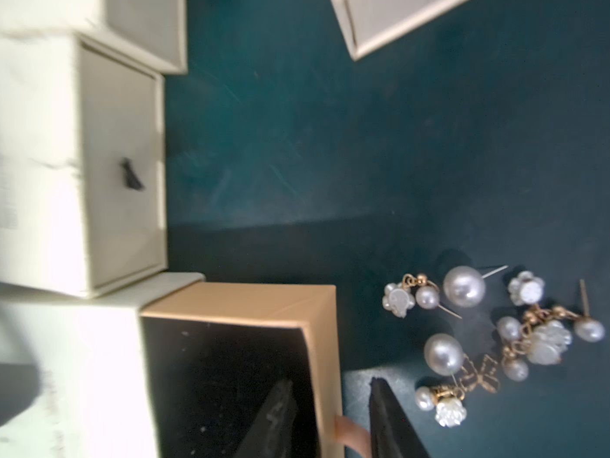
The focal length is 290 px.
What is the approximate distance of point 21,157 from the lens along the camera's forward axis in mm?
105

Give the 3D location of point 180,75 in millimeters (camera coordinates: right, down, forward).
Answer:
(-52, -60, 127)

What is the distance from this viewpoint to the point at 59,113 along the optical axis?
3.89 inches

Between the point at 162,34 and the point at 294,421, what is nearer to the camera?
the point at 294,421

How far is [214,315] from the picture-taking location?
9.5 centimetres

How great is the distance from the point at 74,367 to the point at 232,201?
0.081 m

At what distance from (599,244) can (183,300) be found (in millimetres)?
148

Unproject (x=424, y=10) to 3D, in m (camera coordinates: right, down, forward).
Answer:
(0.041, -0.070, 0.099)

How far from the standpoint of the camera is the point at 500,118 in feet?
0.326

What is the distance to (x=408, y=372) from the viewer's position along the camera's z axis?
11.7 centimetres

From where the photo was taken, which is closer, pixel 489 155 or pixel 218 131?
pixel 489 155

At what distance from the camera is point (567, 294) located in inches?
3.94

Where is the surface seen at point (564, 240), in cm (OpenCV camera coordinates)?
(9.1, 0.4, 9.8)

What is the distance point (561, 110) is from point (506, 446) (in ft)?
0.388

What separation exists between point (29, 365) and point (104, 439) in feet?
0.128

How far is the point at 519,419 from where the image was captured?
10.8cm

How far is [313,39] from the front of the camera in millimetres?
112

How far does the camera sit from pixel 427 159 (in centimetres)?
10.7

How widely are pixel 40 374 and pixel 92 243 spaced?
0.056 metres

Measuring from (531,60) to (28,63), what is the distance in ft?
0.542
